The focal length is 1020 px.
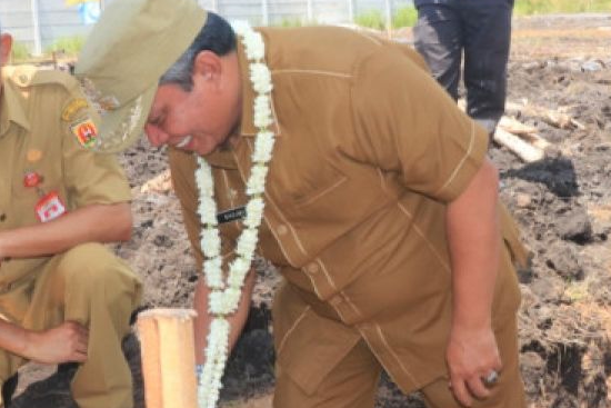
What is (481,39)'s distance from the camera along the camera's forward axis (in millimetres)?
5612

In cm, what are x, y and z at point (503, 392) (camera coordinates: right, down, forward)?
(57, 55, 290)

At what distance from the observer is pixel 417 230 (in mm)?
2779

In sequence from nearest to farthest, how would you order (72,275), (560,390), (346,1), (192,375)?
(192,375)
(72,275)
(560,390)
(346,1)

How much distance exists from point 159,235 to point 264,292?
34.4 inches

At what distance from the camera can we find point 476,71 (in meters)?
5.76

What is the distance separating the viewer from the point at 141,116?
7.50ft

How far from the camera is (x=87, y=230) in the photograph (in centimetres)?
350

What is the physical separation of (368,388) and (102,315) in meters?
1.00

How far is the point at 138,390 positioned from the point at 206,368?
6.66 ft

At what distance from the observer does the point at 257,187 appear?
2.53 m

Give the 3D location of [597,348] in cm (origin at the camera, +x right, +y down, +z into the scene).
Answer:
(147, 73, 502)

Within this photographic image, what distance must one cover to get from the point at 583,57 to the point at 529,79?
6.51 meters

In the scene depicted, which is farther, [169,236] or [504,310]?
[169,236]

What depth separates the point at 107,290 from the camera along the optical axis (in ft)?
11.6

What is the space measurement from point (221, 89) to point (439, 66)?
341 centimetres

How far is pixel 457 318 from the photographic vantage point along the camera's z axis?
2.68 metres

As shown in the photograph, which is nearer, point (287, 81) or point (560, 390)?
point (287, 81)

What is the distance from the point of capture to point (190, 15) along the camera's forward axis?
7.69ft

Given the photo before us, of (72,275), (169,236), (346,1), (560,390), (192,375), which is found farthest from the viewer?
(346,1)

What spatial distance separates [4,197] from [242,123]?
1.44 meters

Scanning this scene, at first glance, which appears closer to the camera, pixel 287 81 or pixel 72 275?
pixel 287 81

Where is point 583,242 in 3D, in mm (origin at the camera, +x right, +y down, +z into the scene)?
(1634, 226, 5888)
